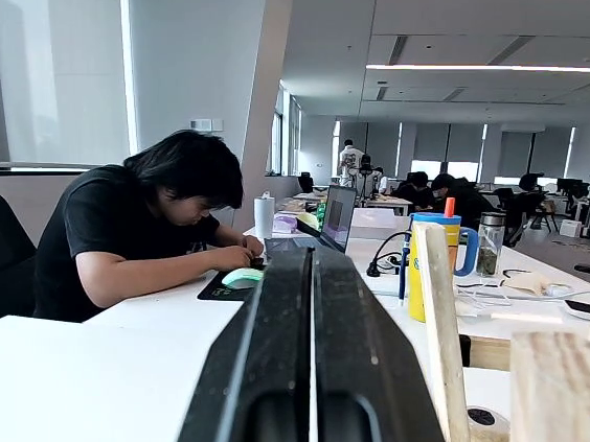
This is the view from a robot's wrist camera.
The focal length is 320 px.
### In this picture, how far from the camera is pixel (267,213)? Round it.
I'd say 133 cm.

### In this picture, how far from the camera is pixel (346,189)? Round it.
I'd say 107 cm.

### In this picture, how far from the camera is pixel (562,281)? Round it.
I'd say 85 cm.

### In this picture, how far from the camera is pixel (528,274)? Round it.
I'd say 86 cm.

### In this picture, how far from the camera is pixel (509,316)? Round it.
I'd say 63 cm.

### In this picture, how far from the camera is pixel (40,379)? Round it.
I'd say 40 cm.

